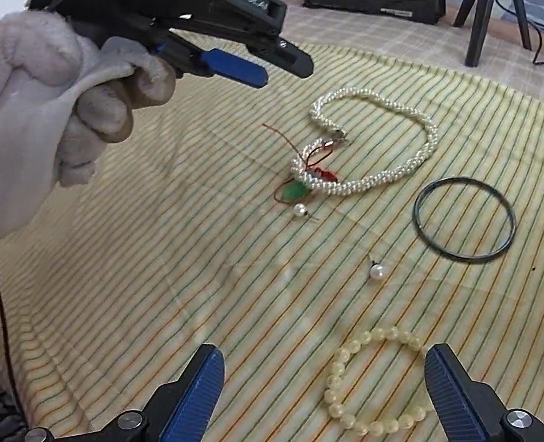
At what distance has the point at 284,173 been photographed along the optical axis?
25.8cm

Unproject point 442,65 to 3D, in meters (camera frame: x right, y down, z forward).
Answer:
(0.177, -0.174, 0.324)

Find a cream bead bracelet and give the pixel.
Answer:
(334,382)

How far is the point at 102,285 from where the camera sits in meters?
0.234

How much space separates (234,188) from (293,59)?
0.102m

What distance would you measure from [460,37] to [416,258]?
1.198ft

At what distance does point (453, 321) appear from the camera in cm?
16.3

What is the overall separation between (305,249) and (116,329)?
5.31 inches

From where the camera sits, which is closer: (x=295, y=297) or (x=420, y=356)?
(x=420, y=356)

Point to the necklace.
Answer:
(389,174)

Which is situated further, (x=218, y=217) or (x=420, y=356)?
(x=218, y=217)

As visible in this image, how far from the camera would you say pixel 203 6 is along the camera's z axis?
145mm

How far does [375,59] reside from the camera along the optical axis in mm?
346

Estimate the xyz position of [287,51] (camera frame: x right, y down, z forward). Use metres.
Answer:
(0.006, -0.108, 0.207)

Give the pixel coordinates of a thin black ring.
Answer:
(418, 219)

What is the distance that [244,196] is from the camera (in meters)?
0.253

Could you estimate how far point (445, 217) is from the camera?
0.669ft

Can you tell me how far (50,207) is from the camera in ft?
1.017

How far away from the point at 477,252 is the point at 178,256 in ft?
0.631

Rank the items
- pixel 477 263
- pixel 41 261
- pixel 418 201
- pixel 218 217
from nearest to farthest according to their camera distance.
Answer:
pixel 477 263, pixel 418 201, pixel 218 217, pixel 41 261
